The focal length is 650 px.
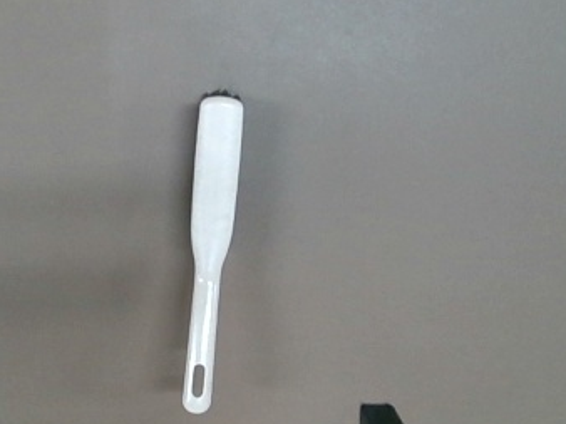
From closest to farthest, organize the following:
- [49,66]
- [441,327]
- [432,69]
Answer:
[49,66] → [432,69] → [441,327]

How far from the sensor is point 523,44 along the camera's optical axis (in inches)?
24.44

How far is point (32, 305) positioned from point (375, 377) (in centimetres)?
34.8

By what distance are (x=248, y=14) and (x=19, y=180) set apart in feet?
0.876

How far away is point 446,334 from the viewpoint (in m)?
0.668

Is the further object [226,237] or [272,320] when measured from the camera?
[272,320]

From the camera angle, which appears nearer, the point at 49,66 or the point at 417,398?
the point at 49,66

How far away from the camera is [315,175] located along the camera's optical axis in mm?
623

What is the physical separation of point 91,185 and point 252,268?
174 mm

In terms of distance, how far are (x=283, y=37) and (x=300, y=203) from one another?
157 millimetres

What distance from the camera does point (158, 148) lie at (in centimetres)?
60.3

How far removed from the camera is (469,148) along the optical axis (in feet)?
2.081

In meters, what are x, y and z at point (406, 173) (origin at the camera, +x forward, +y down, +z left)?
(0.633, -0.037, -0.116)

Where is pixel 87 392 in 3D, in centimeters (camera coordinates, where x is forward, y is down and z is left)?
(64.1, 18.2, 19.6)

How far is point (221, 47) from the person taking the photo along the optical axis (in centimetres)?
59.2

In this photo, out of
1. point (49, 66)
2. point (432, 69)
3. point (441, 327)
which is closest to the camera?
point (49, 66)

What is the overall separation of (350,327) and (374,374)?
5.5 centimetres

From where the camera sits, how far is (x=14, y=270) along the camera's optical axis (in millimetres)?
610

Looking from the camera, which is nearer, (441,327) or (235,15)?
(235,15)

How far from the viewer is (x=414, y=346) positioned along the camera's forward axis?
2.187 feet

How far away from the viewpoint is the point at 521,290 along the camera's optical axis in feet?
2.189

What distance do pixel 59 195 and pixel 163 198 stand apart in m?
0.100

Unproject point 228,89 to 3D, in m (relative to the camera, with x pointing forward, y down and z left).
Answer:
(0.600, -0.114, 0.051)
